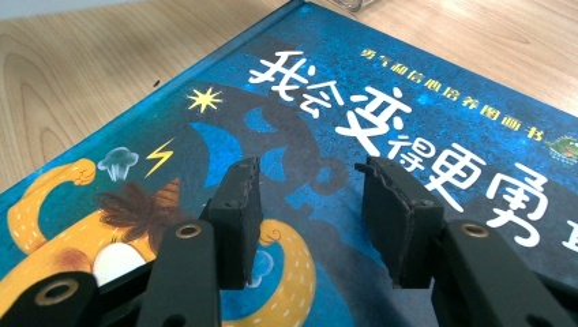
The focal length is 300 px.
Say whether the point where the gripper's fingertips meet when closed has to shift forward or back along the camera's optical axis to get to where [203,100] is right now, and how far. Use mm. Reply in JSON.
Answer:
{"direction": "forward", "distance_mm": 30}

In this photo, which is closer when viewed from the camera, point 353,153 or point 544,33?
point 353,153

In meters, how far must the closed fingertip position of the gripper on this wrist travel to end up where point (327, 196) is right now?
0.009

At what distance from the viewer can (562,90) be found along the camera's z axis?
180 mm

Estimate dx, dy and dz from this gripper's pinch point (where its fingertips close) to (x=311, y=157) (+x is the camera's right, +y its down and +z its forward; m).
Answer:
(0.001, -0.009, 0.011)

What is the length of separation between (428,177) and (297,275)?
0.064 meters

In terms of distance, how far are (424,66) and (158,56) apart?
0.171 metres

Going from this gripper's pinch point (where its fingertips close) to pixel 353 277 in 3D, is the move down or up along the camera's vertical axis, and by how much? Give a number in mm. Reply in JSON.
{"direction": "down", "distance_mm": 31}

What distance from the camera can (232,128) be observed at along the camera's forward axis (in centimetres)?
13.3

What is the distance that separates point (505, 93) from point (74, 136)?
0.230 meters

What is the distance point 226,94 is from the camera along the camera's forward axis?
0.474 ft

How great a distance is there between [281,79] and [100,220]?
0.100 m

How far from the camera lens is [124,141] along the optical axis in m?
0.131

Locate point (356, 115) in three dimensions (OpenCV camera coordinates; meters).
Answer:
(0.031, -0.022, 0.135)

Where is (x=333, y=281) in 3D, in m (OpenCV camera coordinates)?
(0.015, 0.039, 0.097)

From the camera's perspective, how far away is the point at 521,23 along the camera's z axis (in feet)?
0.709

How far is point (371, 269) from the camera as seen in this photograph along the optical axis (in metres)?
0.099

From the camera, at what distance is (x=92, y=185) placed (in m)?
0.119

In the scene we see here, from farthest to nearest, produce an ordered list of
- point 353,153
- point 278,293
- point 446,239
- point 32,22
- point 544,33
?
point 32,22 → point 544,33 → point 353,153 → point 278,293 → point 446,239

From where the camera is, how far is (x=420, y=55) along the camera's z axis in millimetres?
156

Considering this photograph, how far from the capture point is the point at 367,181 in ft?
0.292

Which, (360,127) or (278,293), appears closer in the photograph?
(278,293)

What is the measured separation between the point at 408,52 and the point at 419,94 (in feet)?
0.104

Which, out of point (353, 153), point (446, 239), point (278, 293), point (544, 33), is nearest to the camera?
point (446, 239)

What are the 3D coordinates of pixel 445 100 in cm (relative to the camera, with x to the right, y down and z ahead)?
(7.4, -3.0, 13.9)

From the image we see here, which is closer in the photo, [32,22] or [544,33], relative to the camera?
[544,33]

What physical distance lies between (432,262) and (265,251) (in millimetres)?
55
